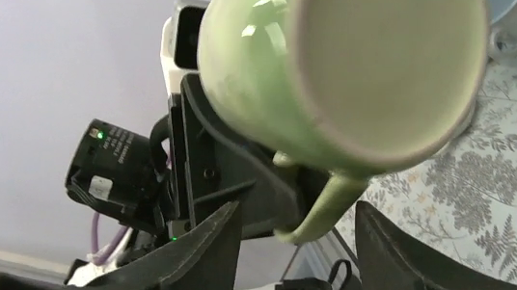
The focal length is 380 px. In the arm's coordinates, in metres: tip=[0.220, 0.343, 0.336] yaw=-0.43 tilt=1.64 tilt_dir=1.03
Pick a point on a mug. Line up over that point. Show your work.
Mug: at (325, 65)
Going straight down, the gripper lands at: (313, 215)
Error right in the picture ≈ 0.059 m
Error up in the picture ≈ -0.005 m, after correcting for the viewing angle (in raw pixels, the point is above the landing spot)
Picture right, in the arm's axes = (cos(yaw), sin(yaw)) = (cos(-0.43), sin(-0.43)) = (0.909, -0.417)
Picture up, in the arm's axes = (-sin(yaw), cos(yaw)) = (0.417, 0.909)
Move = error right × picture right + error up × picture up = 0.059 × (0.909, -0.417) + (-0.005) × (0.417, 0.909) = (0.052, -0.029) m
New position = tip + move = (0.220, 0.343) + (0.052, -0.029) = (0.272, 0.314) m
Distance to move = √(0.052² + (-0.029)²) = 0.060 m
Lined up before moving (within 0.02 m)? 0.060 ≥ 0.02, so no
